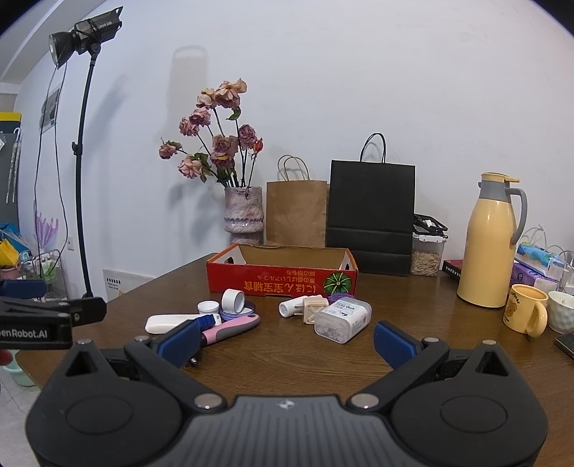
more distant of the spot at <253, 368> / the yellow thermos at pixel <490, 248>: the yellow thermos at pixel <490, 248>
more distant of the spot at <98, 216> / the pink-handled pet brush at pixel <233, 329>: the spot at <98, 216>
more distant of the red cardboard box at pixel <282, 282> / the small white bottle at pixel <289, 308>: the red cardboard box
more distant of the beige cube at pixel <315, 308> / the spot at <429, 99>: the spot at <429, 99>
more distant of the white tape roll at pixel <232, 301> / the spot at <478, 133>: the spot at <478, 133>
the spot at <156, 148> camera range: 1.001 m
